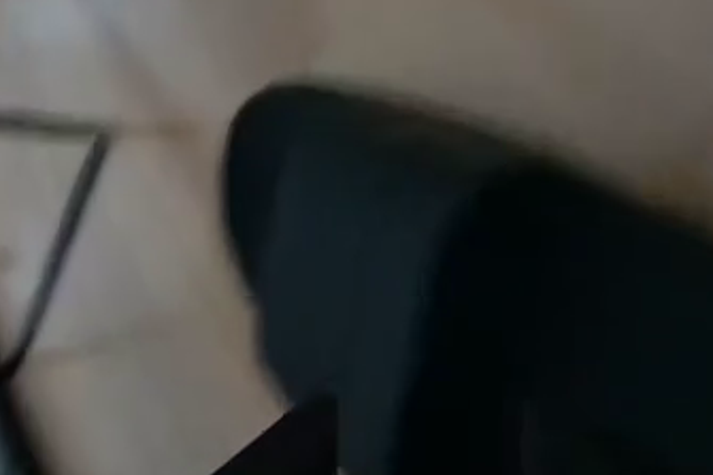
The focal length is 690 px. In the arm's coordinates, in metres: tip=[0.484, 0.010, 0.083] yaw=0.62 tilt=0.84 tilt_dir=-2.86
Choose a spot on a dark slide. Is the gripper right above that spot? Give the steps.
Dark slide: at (579, 390)
Going straight down, the gripper lands at: (621, 378)
Gap right in the picture ≈ -0.009 m
Gap up in the picture ≈ -0.004 m
Picture right, in the arm's axes = (cos(yaw), sin(yaw)) = (cos(0.62), sin(0.62)) = (0.814, 0.581)
Picture up, in the arm's axes = (-sin(yaw), cos(yaw)) = (-0.581, 0.814)
Move = gap right × picture right + gap up × picture up = -0.009 × (0.814, 0.581) + (-0.004) × (-0.581, 0.814) = (-0.005, -0.008) m
Target = tip + move = (0.484, 0.010) + (-0.005, -0.008) = (0.479, 0.002) m
Length of the move = √((-0.005)² + (-0.008)²) = 0.009 m
Lined up (within 0.02 m)? 0.009 < 0.02, so yes
